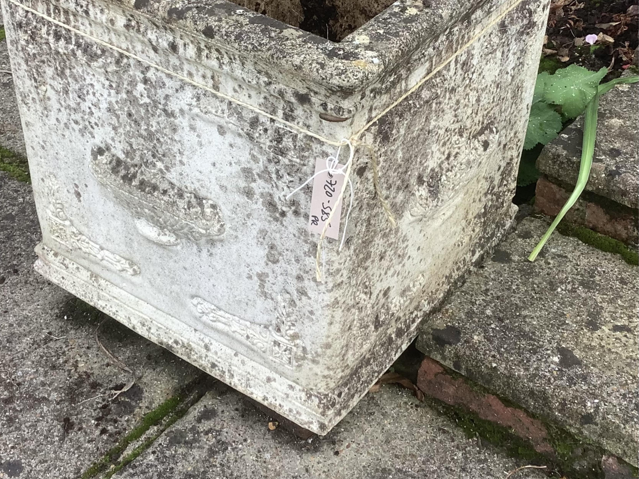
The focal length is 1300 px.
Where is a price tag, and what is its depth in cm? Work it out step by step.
Pixel: (326, 200)
Edges: (325, 160), (327, 237)
Size in the image = √((327 − 325)² + (237 − 160)²) = 77 px
True size ≈ 8.0 cm
Depth = focal length × true size / size in the image = 1300 × 8.0 / 77 = 135.1 cm
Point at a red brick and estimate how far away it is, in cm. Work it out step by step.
Pixel: (481, 404)
Edges: (420, 371), (553, 449)
Size in the image = √((553 − 420)² + (449 − 371)²) = 154 px
True size ≈ 18.9 cm
Depth = focal length × true size / size in the image = 1300 × 18.9 / 154 = 159.5 cm
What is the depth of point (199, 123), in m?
1.404
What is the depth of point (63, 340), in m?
1.700
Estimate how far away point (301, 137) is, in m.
1.325
